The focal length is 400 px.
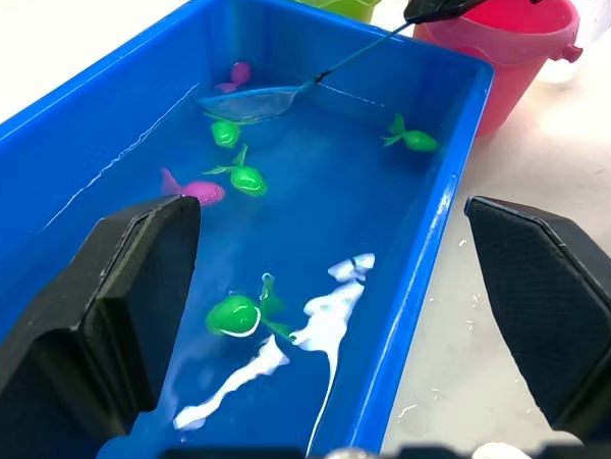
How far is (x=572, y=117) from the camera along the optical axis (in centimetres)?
35.0

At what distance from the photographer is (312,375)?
18.1 centimetres

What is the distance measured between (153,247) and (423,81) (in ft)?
0.783

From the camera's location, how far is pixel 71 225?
20.5 cm

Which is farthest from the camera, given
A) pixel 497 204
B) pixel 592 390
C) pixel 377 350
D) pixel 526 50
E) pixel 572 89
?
pixel 572 89

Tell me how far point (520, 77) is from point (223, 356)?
254 mm

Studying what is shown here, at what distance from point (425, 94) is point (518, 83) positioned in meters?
0.066

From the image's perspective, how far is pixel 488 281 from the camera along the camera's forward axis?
0.292 feet

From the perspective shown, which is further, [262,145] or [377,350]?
[262,145]

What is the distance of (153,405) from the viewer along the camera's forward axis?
0.070 meters

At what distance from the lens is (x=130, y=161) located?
0.762 feet

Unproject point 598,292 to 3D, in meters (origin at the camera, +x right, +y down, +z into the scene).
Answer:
(0.045, 0.010, 0.060)

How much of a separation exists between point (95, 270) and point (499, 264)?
0.252ft

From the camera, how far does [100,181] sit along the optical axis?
0.220 metres

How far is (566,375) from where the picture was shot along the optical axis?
65mm

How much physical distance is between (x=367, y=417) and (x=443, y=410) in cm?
9.0

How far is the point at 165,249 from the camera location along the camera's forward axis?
73 millimetres

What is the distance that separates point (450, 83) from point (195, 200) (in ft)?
0.713

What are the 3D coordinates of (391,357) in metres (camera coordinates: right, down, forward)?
(0.028, 0.041, 0.129)

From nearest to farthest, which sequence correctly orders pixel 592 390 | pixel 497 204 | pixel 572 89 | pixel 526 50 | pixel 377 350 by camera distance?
pixel 592 390, pixel 497 204, pixel 377 350, pixel 526 50, pixel 572 89

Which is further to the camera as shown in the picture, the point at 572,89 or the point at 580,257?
the point at 572,89

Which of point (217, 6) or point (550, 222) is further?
point (217, 6)

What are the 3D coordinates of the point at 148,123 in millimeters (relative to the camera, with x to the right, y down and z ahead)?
(-95, -64, 242)
